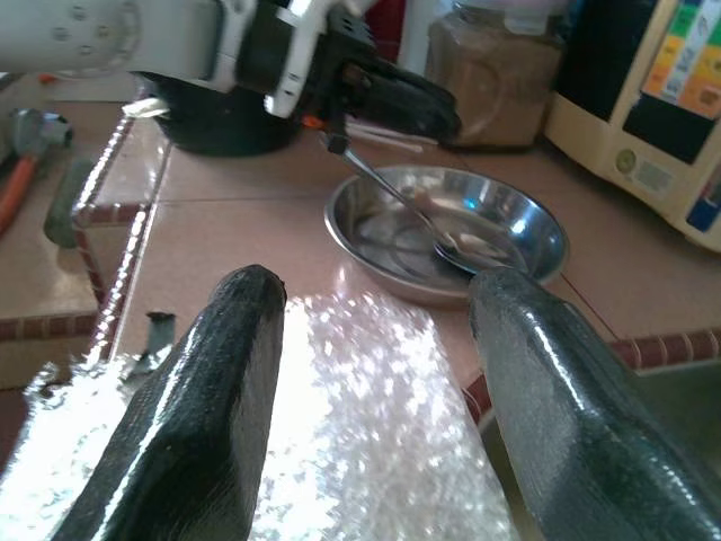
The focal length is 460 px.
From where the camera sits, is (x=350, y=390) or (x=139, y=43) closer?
(x=350, y=390)

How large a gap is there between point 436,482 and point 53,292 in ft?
1.52

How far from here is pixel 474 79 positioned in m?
0.44

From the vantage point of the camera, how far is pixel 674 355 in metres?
0.27

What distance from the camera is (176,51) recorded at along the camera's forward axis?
9.63 inches

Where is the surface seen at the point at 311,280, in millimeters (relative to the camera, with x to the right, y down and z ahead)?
(-31, 13, 305)

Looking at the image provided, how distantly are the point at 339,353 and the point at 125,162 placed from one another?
35.0 cm

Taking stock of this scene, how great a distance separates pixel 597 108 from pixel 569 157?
83mm

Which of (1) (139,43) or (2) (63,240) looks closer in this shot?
(1) (139,43)

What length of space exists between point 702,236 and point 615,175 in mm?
95

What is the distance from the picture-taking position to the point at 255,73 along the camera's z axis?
0.26 metres

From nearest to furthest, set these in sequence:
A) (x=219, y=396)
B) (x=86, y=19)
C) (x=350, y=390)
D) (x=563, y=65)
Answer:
(x=219, y=396) → (x=350, y=390) → (x=86, y=19) → (x=563, y=65)

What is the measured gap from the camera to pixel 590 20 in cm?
41.4

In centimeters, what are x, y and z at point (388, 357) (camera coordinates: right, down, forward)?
(1.4, 4.2, 19.6)

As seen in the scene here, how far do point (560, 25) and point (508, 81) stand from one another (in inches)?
2.54

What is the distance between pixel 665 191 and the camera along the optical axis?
355mm

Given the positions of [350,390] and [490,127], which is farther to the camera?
[490,127]

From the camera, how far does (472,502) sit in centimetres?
14.7

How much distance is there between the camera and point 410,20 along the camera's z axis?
55.3 centimetres

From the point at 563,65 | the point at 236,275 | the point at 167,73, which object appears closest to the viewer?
the point at 236,275

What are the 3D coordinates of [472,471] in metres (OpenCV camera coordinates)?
(0.040, 0.074, 0.155)

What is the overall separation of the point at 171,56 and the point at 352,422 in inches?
8.42

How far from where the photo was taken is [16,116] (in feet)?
2.02
